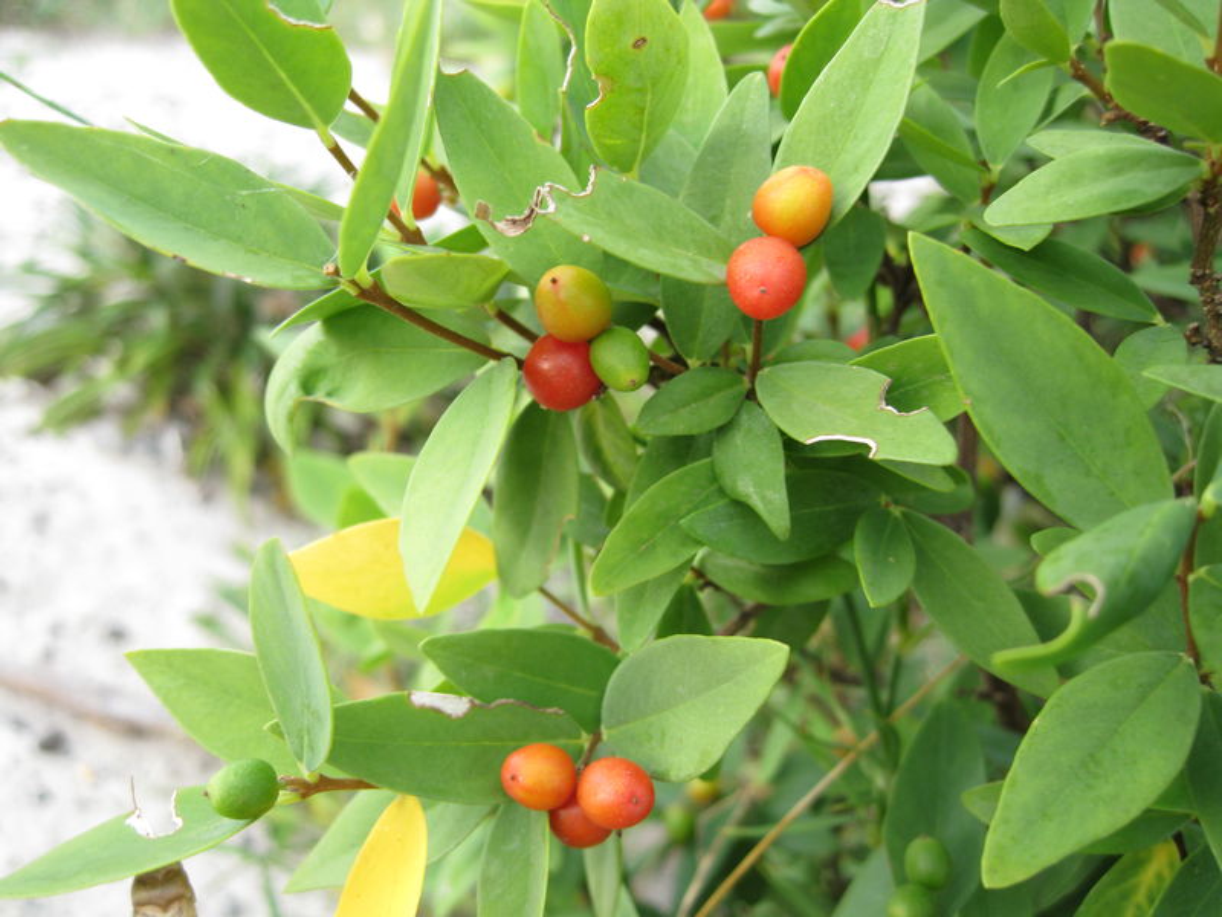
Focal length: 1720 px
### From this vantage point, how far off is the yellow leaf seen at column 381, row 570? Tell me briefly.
Estimated at 24.4 cm.

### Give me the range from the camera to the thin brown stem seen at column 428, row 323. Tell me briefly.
Approximately 20.8 cm.

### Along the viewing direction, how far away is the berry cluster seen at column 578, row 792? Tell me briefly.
21.0 cm from the camera.

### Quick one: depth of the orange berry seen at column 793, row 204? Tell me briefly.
Depth: 19.5 cm.

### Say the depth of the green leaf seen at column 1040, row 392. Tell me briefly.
18.2 cm or so.

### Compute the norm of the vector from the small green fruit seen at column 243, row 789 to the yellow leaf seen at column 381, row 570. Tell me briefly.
About 5.4 cm, straight-line.

